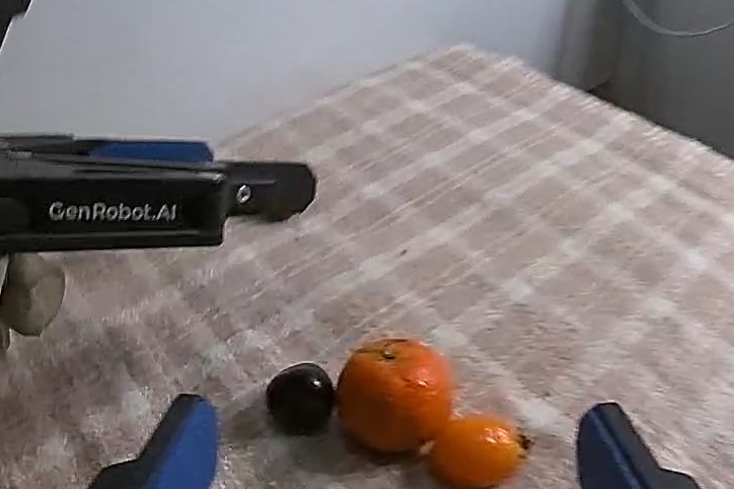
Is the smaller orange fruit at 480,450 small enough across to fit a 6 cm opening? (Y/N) Y
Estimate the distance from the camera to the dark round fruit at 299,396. approximately 20.8 cm
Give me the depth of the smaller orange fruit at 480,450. approximately 18.8 cm
